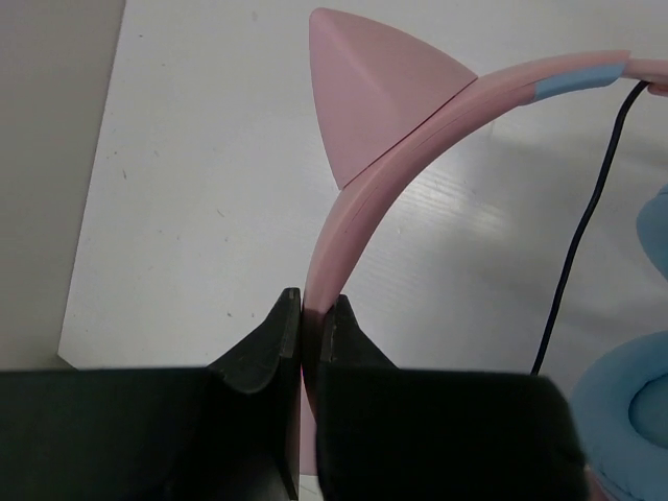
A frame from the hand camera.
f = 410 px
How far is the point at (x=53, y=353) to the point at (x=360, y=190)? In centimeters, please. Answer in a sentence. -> In the real scene, the point at (x=53, y=353) and the point at (x=360, y=190) are separated by 52.6 cm, point to point.
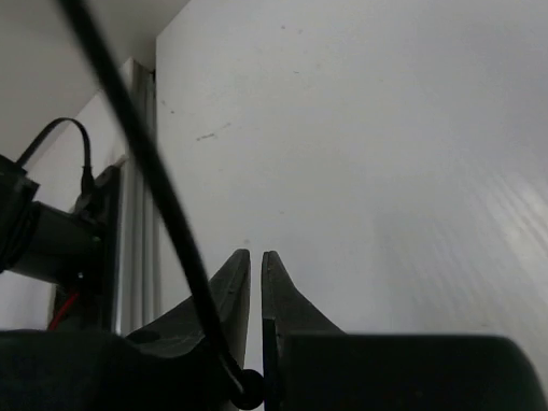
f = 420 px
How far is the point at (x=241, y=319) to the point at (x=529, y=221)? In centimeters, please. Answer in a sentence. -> In the real scene, the point at (x=241, y=319) and the point at (x=529, y=221) are separated by 12.2 cm, point to point.
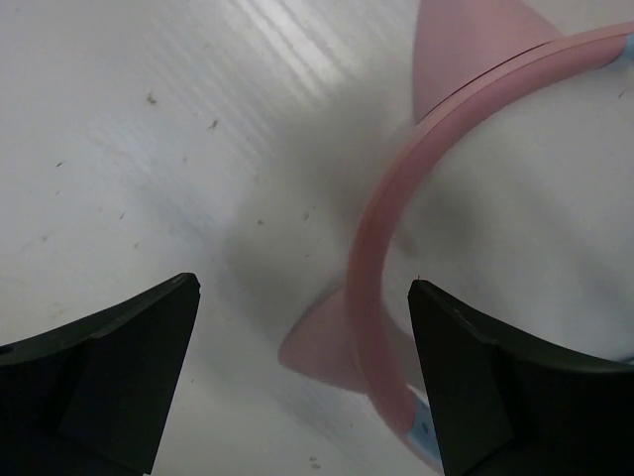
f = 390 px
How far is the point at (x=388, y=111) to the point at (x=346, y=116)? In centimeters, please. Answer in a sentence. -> In the real scene, the point at (x=388, y=111) and the point at (x=346, y=116) are separated by 1.6 cm, point to point.
